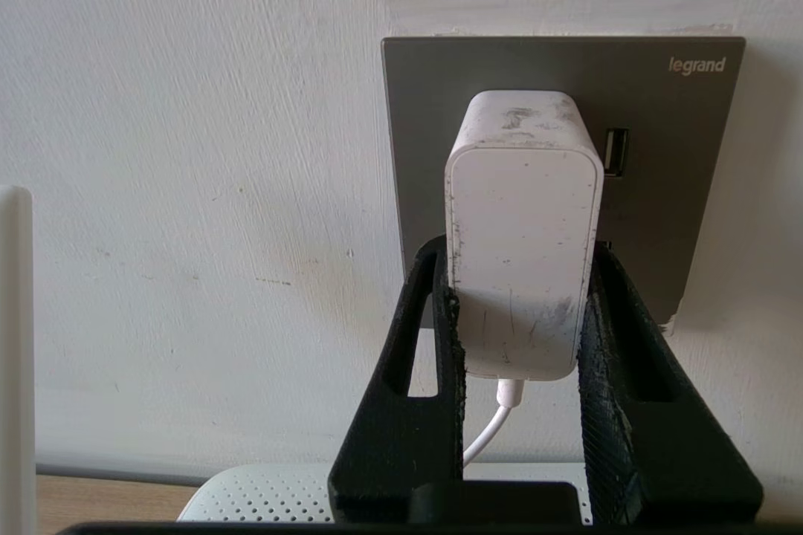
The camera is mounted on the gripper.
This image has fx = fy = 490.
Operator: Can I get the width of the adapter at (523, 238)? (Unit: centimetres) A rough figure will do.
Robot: 3
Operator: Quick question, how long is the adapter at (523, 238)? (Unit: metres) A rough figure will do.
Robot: 0.07
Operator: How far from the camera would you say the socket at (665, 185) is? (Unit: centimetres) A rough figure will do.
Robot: 14
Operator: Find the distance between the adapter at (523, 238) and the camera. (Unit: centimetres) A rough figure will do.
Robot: 10
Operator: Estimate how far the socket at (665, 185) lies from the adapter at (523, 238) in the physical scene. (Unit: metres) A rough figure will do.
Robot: 0.06
